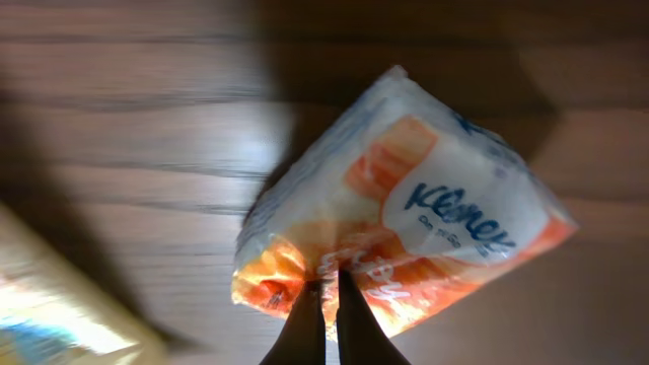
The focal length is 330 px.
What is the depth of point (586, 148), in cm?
8.8
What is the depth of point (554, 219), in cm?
7.6
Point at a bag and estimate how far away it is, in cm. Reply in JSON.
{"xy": [411, 203], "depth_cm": 7.6}
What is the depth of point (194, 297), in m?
0.13
